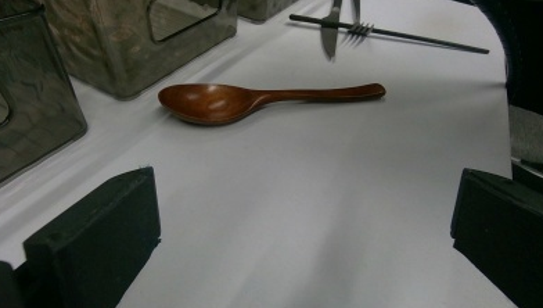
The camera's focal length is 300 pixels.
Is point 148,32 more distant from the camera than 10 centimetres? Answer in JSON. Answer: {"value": true}
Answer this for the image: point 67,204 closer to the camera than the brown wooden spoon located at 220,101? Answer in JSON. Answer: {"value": true}
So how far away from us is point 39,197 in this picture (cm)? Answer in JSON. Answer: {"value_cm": 16.3}
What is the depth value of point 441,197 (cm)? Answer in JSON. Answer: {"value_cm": 19.2}
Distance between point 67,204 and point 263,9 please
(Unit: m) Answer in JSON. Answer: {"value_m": 0.268}
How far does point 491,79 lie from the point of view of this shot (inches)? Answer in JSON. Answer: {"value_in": 12.1}
